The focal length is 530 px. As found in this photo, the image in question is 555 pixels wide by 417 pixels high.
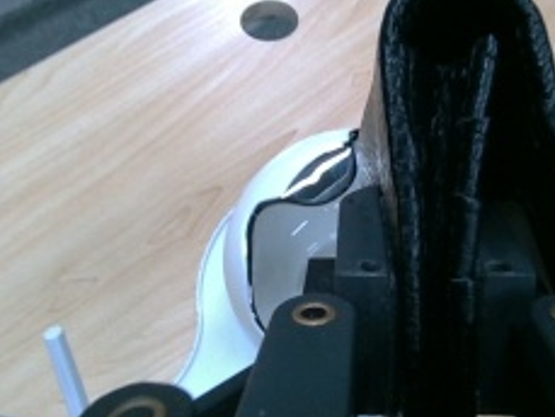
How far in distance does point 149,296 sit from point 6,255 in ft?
0.325

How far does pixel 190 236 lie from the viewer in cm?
36.6

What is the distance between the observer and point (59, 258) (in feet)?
1.201

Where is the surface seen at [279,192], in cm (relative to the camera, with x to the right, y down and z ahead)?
(0.2, -0.7, 24.1)

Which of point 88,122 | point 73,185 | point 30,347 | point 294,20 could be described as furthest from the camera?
point 294,20

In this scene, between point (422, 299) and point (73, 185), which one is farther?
point (73, 185)

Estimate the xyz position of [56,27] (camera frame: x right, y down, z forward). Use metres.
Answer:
(-0.505, -0.422, 1.307)

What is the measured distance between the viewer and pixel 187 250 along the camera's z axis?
36.1cm

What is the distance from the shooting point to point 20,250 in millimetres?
370

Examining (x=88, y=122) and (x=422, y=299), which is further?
(x=88, y=122)

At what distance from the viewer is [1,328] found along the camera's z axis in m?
0.346

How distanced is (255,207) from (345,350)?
180 mm

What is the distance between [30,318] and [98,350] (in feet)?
0.159

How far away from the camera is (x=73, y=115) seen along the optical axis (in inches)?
16.56

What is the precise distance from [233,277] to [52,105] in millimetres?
255

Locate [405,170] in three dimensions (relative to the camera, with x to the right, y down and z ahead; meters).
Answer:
(0.021, -0.006, 0.082)

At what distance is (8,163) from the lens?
0.403 metres

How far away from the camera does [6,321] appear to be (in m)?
0.348

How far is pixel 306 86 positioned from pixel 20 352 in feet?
0.873

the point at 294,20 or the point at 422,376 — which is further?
the point at 294,20

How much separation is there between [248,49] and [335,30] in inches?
3.02

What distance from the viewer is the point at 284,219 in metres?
0.248

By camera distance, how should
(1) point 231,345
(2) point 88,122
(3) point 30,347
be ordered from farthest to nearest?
(2) point 88,122 → (3) point 30,347 → (1) point 231,345
